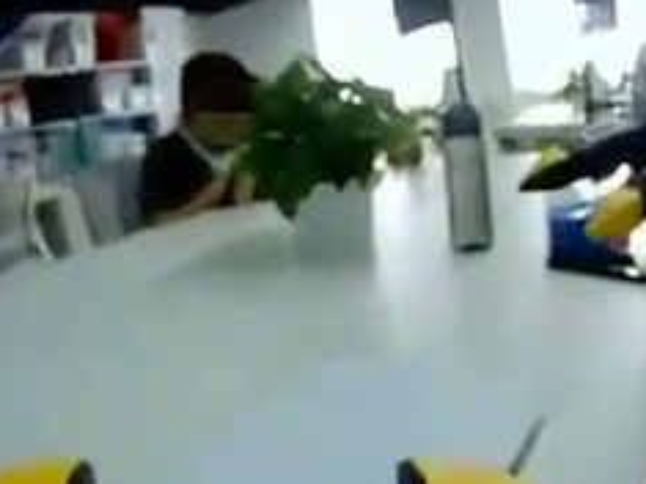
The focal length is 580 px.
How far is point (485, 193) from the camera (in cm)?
88.1
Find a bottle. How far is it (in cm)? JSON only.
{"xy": [465, 138], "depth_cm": 86.3}
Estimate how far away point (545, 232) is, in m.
0.912
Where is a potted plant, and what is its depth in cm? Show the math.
Location: (325, 127)
Edge pixels: (288, 219), (356, 80)
Span in pixels = √((356 - 288)² + (219 - 80)²) = 155 px
Actual span ≈ 25.9 cm
Depth = focal length × actual span / span in pixels = 580 × 25.9 / 155 = 96.9 cm
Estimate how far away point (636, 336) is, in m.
0.484
